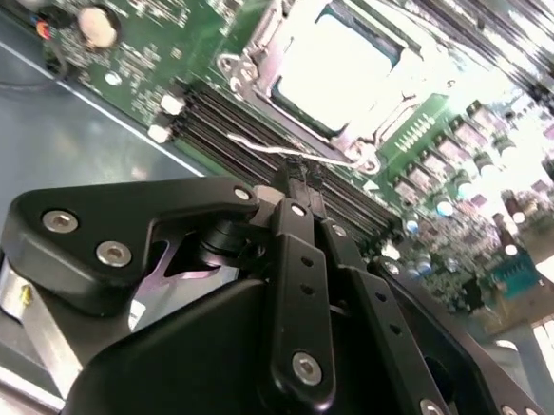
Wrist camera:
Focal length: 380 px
camera depth of the green circuit board at 155,22	189 millimetres
the cpu cover at 250,54 depth	183 millimetres
Euclidean distance the surface at 472,128 to the green circuit board at 155,22	165 millimetres
